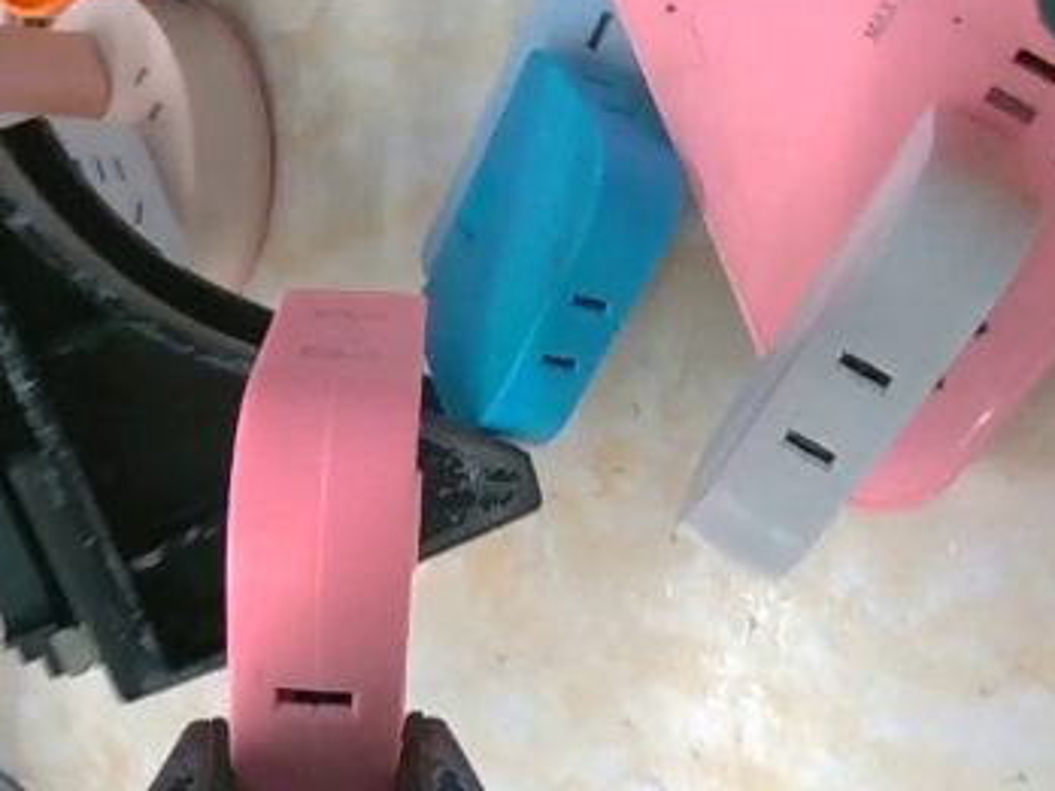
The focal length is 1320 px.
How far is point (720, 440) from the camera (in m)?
0.20
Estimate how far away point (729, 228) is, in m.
0.22
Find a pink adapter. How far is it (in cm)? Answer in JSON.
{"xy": [322, 459], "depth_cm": 11.5}
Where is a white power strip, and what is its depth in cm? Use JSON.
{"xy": [914, 283], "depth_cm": 16.0}
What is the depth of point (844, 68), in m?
0.20
